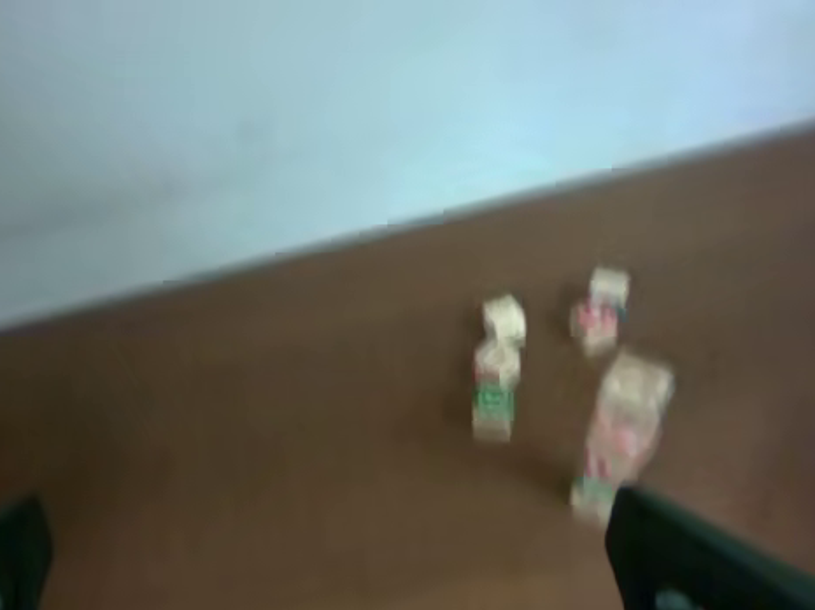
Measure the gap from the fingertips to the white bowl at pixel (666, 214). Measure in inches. not in the image
Can you see the tower? True or false? true
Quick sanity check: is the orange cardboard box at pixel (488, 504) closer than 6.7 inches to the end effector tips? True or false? orange cardboard box not found
